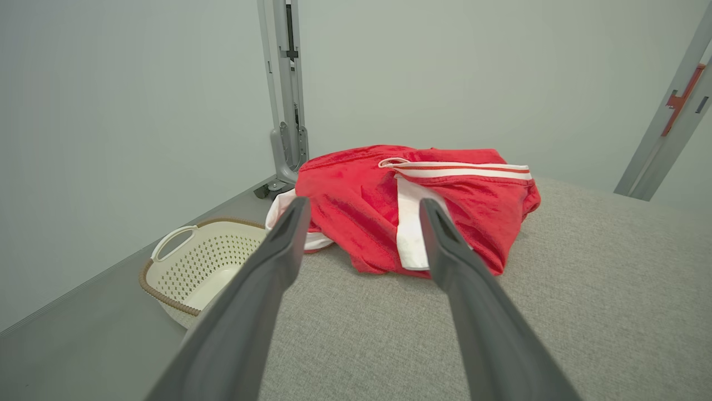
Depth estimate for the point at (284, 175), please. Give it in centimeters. 96.8
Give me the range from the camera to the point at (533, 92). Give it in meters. 0.642
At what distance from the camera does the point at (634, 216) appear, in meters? 0.339
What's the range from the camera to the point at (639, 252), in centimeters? 27.9
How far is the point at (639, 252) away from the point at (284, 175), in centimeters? 89.6
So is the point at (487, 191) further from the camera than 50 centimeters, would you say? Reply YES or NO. NO
